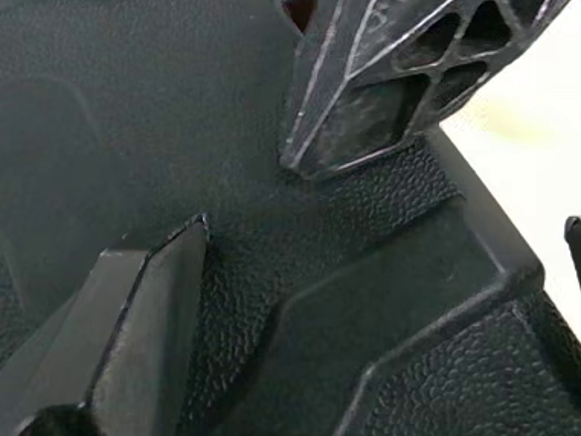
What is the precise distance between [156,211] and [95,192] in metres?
0.011

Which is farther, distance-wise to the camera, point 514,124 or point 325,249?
point 514,124

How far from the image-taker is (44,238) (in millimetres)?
107

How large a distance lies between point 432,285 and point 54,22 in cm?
9.2

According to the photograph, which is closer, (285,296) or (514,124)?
(285,296)

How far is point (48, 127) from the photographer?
0.113 metres

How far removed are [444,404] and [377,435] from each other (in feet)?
0.036

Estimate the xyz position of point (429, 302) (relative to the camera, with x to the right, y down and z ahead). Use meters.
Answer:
(0.022, 0.013, 0.092)

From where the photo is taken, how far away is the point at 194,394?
0.095 meters

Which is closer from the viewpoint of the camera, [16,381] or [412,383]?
[16,381]

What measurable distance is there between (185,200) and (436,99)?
4.7cm

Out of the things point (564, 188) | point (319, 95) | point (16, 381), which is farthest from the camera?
point (564, 188)

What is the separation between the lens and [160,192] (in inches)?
4.27

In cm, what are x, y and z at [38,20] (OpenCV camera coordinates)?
(-5.1, -4.0, 12.5)

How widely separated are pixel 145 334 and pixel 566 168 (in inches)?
5.17

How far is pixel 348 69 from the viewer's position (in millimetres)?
83

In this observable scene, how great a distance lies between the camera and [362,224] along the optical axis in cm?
10.1

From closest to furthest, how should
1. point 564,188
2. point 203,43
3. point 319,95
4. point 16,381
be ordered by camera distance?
point 16,381, point 319,95, point 203,43, point 564,188

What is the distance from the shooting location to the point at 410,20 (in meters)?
0.079

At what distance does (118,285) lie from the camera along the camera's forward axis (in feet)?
0.249

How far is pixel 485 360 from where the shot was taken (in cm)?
9.1

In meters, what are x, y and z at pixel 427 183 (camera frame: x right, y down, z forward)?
(0.024, -0.006, 0.102)
